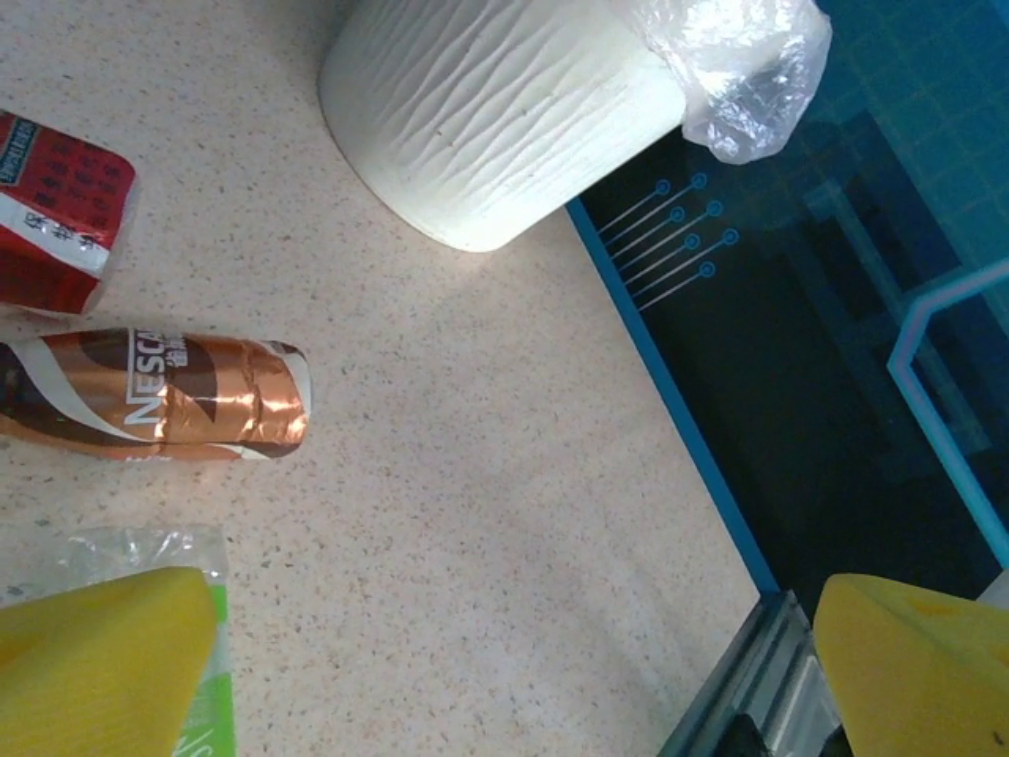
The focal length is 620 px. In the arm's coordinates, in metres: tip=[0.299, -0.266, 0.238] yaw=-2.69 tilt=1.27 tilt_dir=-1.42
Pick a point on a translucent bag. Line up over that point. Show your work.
Translucent bag: pixel (741, 71)
Where the gripper would land: (84, 748)
Error right in the picture: about 0.162 m
Error up in the picture: about 0.365 m
Picture right, in the arm's axes = (cos(yaw), sin(yaw)) = (cos(-2.69), sin(-2.69)) = (-0.900, -0.436)
Picture up, in the arm's axes = (-sin(yaw), cos(yaw)) = (0.436, -0.900)
Move = error right * picture right + error up * picture up = 0.162 * (-0.900, -0.436) + 0.365 * (0.436, -0.900) = (0.013, -0.399) m
New position = tip + move = (0.299, -0.266) + (0.013, -0.399) = (0.312, -0.665) m
Length of the move = sqrt(0.013^2 + (-0.399)^2) = 0.399 m
Lined up already (within 0.02 m)? 0.399 >= 0.02, so no
